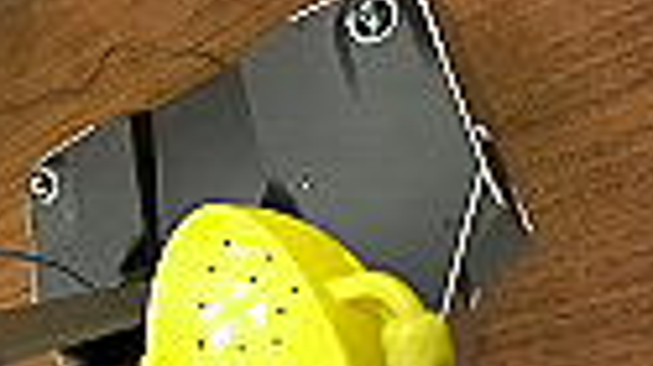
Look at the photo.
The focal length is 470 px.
Input: Looking at this photo, is the point at <420, 363> or the point at <404, 169> farther from where the picture was taken?
Options: the point at <420, 363> | the point at <404, 169>
Output: the point at <404, 169>
Input: What's the distance to the point at <451, 190> from the camera position?
Options: 73 millimetres | 133 millimetres | 241 millimetres | 438 millimetres
Output: 438 millimetres
Input: Between the point at <498, 337> and the point at <420, 49>, what's closest to the camera?
Options: the point at <498, 337> | the point at <420, 49>
Output: the point at <420, 49>
